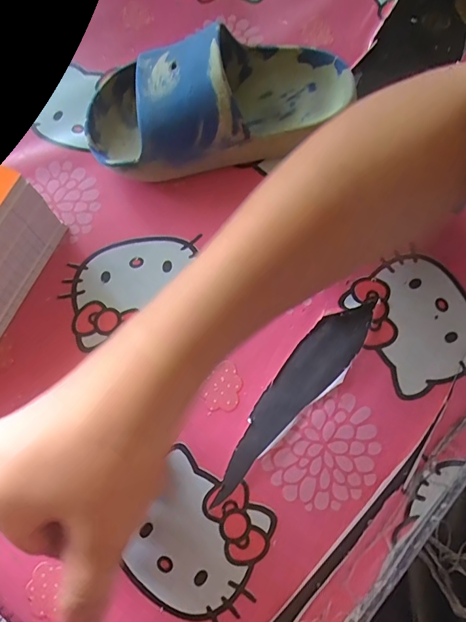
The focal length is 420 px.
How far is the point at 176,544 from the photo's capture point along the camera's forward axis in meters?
0.228

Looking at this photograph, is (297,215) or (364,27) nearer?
(297,215)

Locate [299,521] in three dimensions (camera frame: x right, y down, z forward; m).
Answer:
(0.036, 0.115, 0.228)

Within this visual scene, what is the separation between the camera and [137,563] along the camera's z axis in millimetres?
226

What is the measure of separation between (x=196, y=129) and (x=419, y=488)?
242 mm

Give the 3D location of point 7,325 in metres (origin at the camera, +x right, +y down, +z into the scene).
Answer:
(-0.143, 0.009, 0.264)

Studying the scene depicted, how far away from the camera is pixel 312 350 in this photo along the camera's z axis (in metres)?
0.251

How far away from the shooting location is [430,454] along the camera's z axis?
0.232m

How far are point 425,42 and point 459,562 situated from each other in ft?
1.273

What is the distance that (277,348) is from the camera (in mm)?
253

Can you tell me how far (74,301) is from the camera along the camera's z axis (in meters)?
0.267

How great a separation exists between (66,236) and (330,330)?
184mm

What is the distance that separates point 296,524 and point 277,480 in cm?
2.4

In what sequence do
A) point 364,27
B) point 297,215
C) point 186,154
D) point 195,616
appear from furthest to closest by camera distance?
point 364,27 > point 186,154 > point 195,616 > point 297,215

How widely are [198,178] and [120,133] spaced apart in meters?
0.062

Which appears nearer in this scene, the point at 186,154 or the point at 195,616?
the point at 195,616

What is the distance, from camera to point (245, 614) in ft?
0.710

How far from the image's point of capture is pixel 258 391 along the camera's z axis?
247 mm

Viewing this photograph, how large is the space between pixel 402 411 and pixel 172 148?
209 millimetres

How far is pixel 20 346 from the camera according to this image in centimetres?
26.1

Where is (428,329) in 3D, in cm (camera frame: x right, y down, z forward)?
(11.8, 1.1, 25.2)

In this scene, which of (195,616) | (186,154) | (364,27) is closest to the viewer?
(195,616)

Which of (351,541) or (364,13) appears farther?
(364,13)
